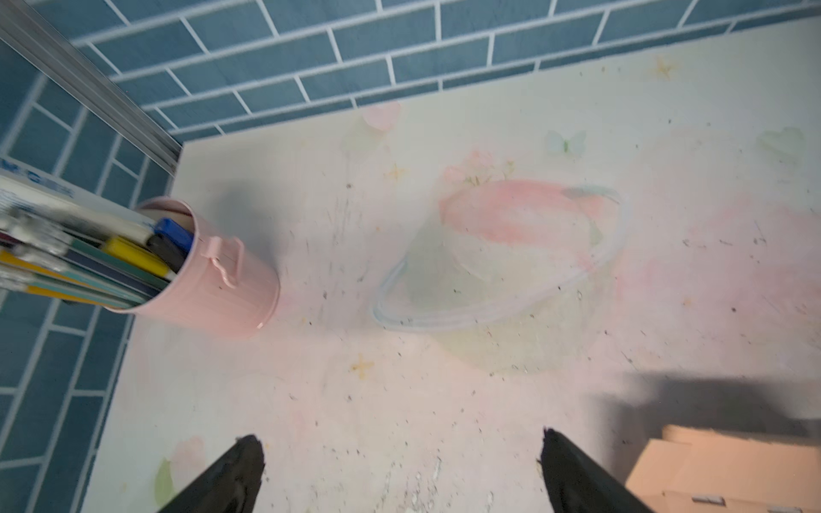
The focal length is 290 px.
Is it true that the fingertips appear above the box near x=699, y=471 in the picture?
yes
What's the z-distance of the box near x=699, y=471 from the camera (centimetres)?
20.4
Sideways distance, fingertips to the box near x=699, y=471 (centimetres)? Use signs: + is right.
21.2
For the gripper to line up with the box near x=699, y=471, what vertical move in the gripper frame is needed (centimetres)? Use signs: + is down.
12.0
